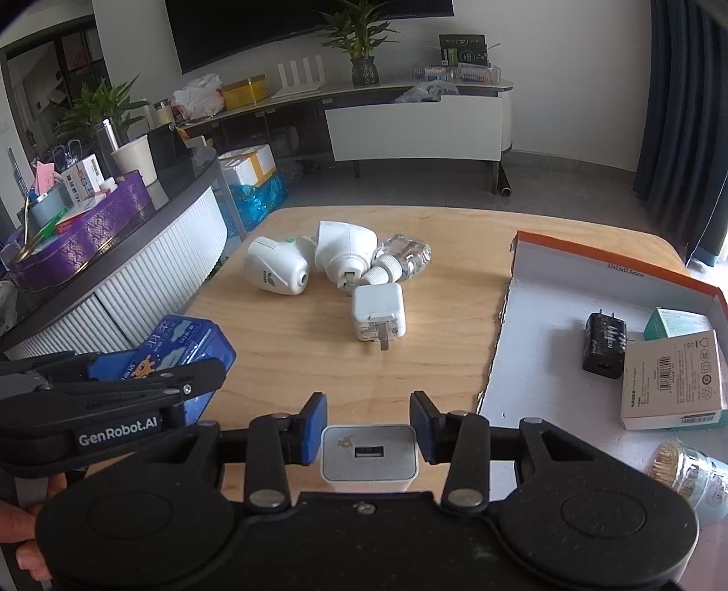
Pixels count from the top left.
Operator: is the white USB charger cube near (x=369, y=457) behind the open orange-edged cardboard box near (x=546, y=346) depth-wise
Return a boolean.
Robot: False
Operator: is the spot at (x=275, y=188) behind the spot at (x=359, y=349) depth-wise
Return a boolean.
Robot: True
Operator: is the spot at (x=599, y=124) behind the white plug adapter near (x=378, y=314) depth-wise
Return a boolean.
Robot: True
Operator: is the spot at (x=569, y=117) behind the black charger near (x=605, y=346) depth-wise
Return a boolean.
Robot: True
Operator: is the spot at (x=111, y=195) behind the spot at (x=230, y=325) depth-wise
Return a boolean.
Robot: True
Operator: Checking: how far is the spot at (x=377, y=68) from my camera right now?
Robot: 1185 millimetres.
